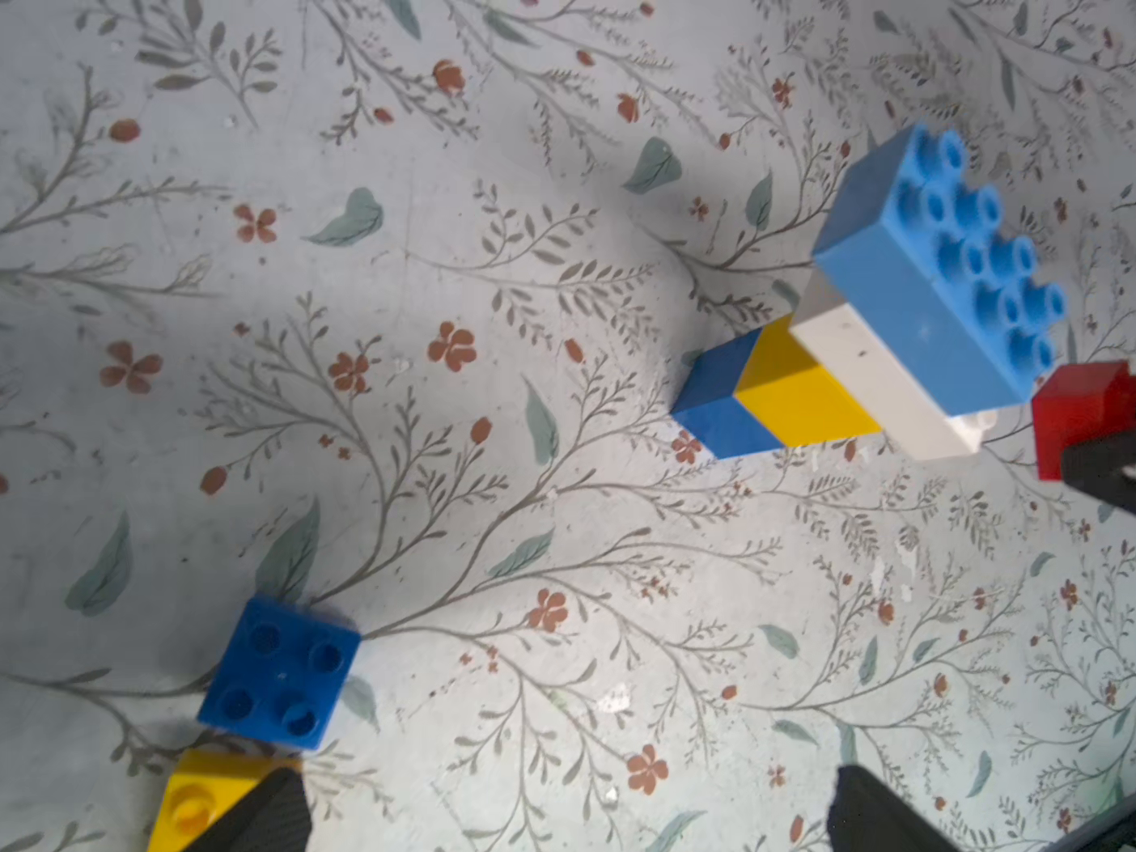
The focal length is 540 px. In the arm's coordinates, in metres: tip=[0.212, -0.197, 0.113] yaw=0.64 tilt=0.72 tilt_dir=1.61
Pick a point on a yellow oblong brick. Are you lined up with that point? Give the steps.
Yellow oblong brick: at (789, 392)
Spot straight below the gripper: (435, 677)
Offset right in the picture ≈ 0.098 m
Offset up in the picture ≈ 0.087 m
Picture right, in the arm's axes = (cos(yaw), sin(yaw)) = (cos(0.64), sin(0.64)) = (0.802, 0.597)
Picture up, in the arm's axes = (-sin(yaw), cos(yaw)) = (-0.597, 0.802)
Move = offset right × picture right + offset up × picture up = 0.098 × (0.802, 0.597) + 0.087 × (-0.597, 0.802) = (0.027, 0.128) m
New position = tip + move = (0.212, -0.197) + (0.027, 0.128) = (0.239, -0.069) m
Distance to move = √(0.027² + 0.128²) = 0.131 m
Lined up (within 0.02 m)? 0.131 ≥ 0.02, so no
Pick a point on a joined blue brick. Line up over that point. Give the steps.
Joined blue brick: at (708, 409)
Spot straight below the gripper: (435, 677)
Offset right in the picture ≈ 0.098 m
Offset up in the picture ≈ 0.090 m
Picture right, in the arm's axes = (cos(yaw), sin(yaw)) = (cos(0.64), sin(0.64)) = (0.802, 0.597)
Picture up, in the arm's axes = (-sin(yaw), cos(yaw)) = (-0.597, 0.802)
Move = offset right × picture right + offset up × picture up = 0.098 × (0.802, 0.597) + 0.090 × (-0.597, 0.802) = (0.025, 0.131) m
New position = tip + move = (0.212, -0.197) + (0.025, 0.131) = (0.237, -0.066) m
Distance to move = √(0.025² + 0.131²) = 0.133 m
Lined up already (within 0.02 m)? 0.133 ≥ 0.02, so no
